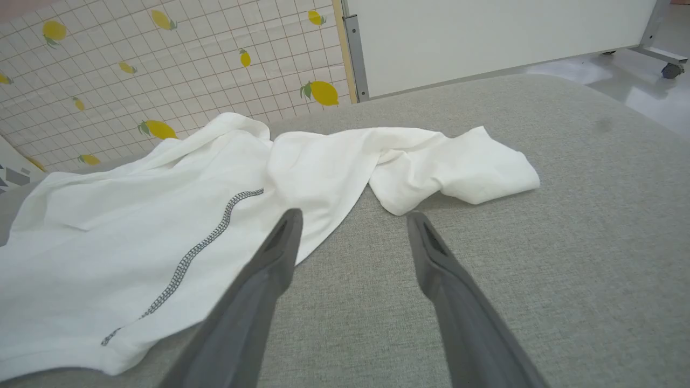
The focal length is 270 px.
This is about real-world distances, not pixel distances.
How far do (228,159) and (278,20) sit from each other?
2.098 ft

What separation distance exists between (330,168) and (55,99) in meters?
1.153

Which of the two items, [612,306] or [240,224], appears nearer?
[612,306]

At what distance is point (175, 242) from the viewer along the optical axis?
0.212 metres

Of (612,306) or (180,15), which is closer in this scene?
(612,306)

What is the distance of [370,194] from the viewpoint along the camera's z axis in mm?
227

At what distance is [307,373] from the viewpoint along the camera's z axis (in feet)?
0.468

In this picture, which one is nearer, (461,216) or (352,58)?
(461,216)

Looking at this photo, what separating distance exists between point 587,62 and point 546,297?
1.482 metres

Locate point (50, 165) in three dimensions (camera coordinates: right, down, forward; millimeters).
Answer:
(-1163, -111, 991)

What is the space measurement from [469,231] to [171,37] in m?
0.930

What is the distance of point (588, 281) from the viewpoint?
148 millimetres

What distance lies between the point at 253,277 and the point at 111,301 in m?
0.200

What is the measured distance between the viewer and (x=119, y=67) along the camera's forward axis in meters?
0.778

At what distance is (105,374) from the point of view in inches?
6.34

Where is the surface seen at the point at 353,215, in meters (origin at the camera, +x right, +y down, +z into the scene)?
(0.007, 0.018, 0.212)

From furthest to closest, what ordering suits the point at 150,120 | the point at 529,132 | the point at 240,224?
the point at 150,120, the point at 529,132, the point at 240,224

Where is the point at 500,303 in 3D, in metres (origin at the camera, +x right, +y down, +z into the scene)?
(0.087, 0.062, 0.147)

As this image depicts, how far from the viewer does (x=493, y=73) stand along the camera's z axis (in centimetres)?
101.8

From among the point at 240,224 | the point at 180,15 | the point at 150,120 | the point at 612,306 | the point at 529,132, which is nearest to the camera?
the point at 612,306

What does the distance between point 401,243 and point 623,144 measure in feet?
0.792

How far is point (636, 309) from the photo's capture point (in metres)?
0.132

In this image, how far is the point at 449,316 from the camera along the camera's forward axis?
69mm
